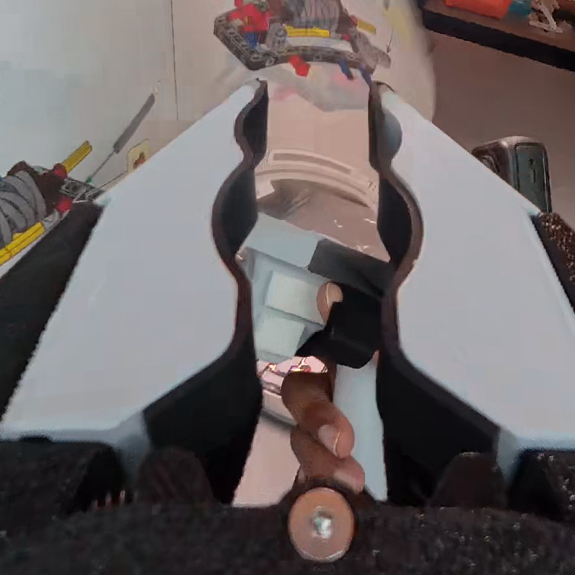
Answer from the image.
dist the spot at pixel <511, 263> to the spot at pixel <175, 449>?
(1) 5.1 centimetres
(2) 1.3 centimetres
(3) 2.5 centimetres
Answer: (1)
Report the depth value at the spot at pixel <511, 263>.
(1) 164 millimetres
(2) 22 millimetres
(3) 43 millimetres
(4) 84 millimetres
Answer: (4)
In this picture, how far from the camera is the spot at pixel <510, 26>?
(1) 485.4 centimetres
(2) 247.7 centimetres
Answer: (2)
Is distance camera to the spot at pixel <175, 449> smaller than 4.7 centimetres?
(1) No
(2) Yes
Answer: (1)
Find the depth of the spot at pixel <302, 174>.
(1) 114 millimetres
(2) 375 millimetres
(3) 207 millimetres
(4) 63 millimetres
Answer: (3)
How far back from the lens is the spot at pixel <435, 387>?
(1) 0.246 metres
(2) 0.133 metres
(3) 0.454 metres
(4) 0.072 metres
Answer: (4)
